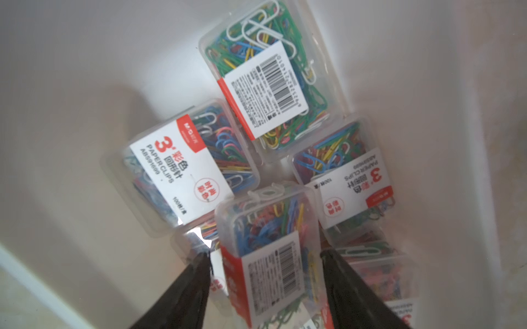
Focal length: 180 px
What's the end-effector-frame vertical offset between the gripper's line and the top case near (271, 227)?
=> Up 2.1 centimeters.
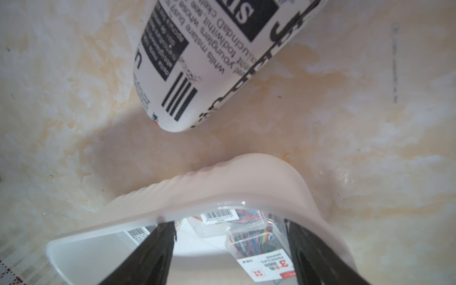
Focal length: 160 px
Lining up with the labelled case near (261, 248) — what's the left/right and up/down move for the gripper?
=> Right 3.0 centimeters / down 6.9 centimeters.
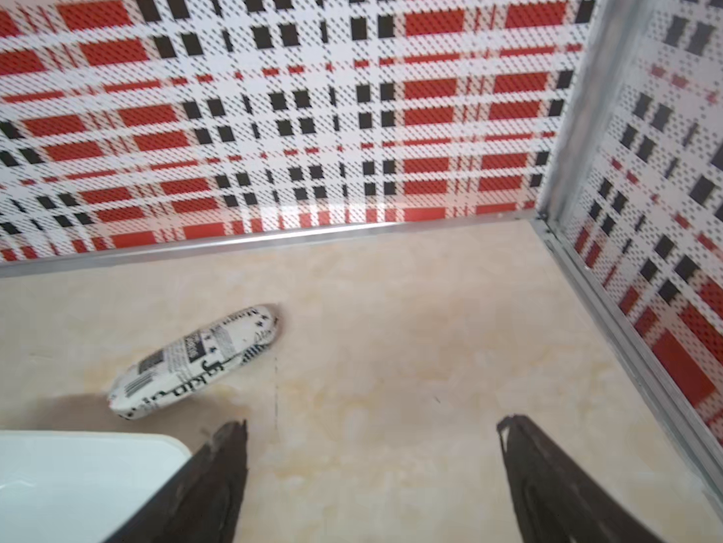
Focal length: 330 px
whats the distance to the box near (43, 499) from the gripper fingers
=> 37.0 centimeters.
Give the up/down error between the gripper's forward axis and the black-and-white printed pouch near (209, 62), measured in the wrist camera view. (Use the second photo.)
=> Up 8.5 centimeters.
